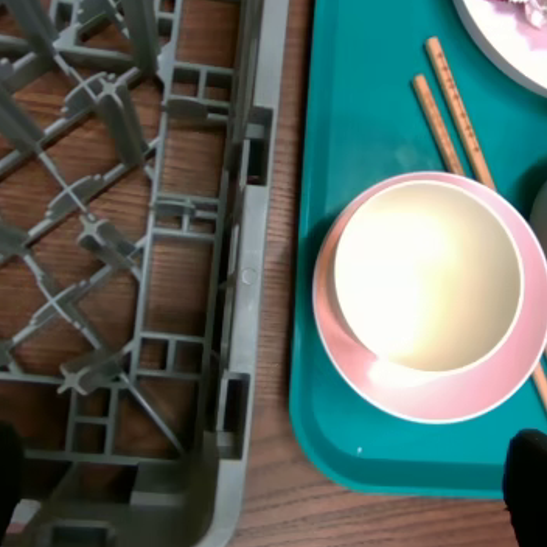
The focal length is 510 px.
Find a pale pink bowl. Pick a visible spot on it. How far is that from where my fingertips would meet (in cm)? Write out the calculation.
Where the fingertips would meet: pixel (260, 448), depth ≈ 9.5 cm
Pale pink bowl: pixel (459, 395), depth ≈ 24.2 cm
Forward = object depth - fingertip depth = 24.2 - 9.5 = 14.7 cm
Right of the fingertips ≈ 9.4 cm
Down from the fingertips ≈ 2.6 cm
Straight-line distance = sqrt(forward^2 + right^2 + down^2) = sqrt(14.7^2 + 9.4^2 + 2.6^2) = 17.6 cm
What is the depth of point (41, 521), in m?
0.180
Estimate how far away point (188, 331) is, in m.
0.265
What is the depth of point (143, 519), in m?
0.189
